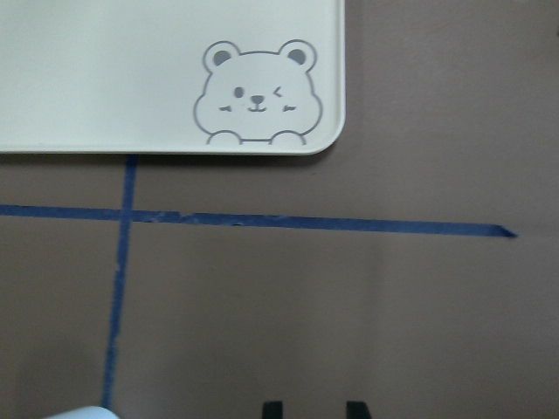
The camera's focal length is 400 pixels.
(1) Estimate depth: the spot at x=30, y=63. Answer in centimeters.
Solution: 38.4
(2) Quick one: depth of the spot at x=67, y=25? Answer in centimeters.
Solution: 38.7
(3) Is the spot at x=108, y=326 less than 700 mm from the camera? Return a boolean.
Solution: True
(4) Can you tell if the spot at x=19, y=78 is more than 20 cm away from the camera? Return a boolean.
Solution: True
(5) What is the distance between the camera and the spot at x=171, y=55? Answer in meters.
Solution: 0.372
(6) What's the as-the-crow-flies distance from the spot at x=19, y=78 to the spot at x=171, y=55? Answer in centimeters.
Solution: 14.9
